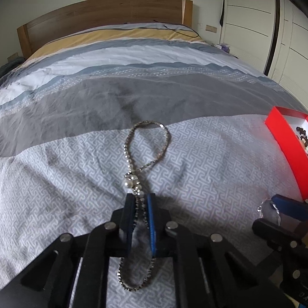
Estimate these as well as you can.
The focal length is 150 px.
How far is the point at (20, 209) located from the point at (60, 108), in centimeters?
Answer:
Looks like 16.0 centimeters.
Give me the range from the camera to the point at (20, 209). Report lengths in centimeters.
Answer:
Maybe 8.9 centimeters.
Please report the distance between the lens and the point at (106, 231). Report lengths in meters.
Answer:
It's roughly 0.069 meters from the lens.
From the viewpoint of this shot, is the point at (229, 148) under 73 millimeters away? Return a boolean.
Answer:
False
